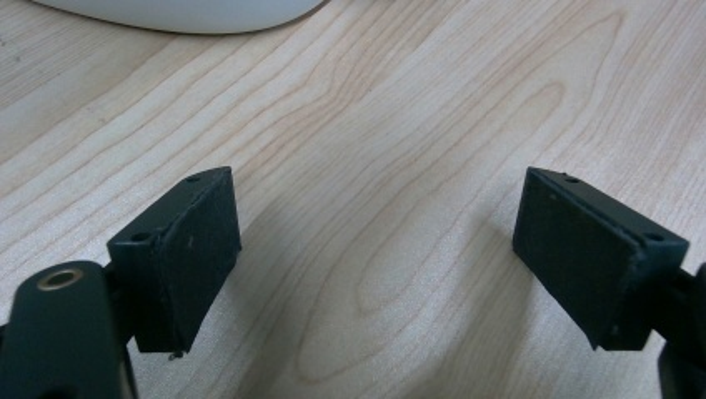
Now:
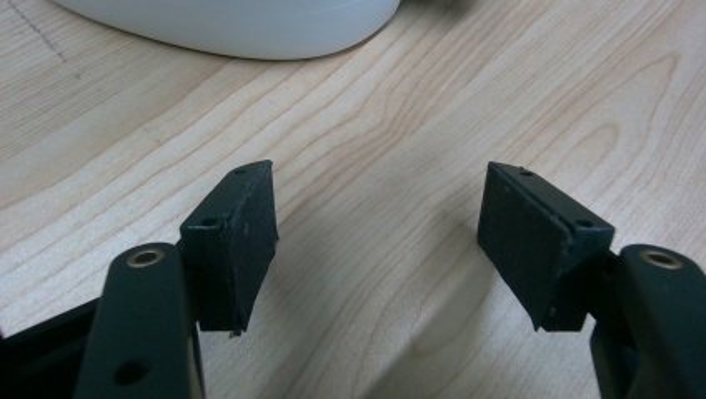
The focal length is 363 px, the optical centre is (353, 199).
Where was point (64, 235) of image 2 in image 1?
[5, 216]
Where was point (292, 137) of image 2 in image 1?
[238, 109]
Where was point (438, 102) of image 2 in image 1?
[386, 68]
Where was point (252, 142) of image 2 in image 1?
[198, 116]
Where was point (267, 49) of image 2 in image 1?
[211, 22]
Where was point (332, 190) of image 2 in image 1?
[278, 159]
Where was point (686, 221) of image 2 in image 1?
[627, 172]
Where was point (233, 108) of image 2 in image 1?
[180, 84]
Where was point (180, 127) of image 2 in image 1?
[125, 105]
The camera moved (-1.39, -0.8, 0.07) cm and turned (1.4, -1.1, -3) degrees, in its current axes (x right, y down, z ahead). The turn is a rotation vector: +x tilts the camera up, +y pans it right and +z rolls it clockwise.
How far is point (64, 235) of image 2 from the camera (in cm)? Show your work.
In image 1: (5, 216)
Lens distortion: small
Without the rotation = (5, 216) rotated by (-1.4, 1.1, 3) degrees = (17, 207)
Disparity in x = 17 - 64 = -47 px
Pixels from centre = 17 - 353 = -336 px
Depth = (focal length × move right - pixels from centre × move ahead) / disparity = (363 × (-1.39) - (-336) × 0.07) / (-47) = (-504.57 - (-23.52)) / (-47) = -481.05 / (-47) = 10.2 cm
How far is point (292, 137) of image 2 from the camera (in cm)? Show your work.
In image 1: (238, 109)
Lens distortion: small
Without the rotation = (238, 109) rotated by (-1.4, 1.1, 3) degrees = (251, 113)
Disparity in x = 251 - 292 = -41 px
Pixels from centre = 251 - 353 = -102 px
Depth = (focal length × move right - pixels from centre × move ahead) / disparity = (363 × (-1.39) - (-102) × 0.07) / (-41) = (-504.57 - (-7.14)) / (-41) = -497.43 / (-41) = 12.1 cm
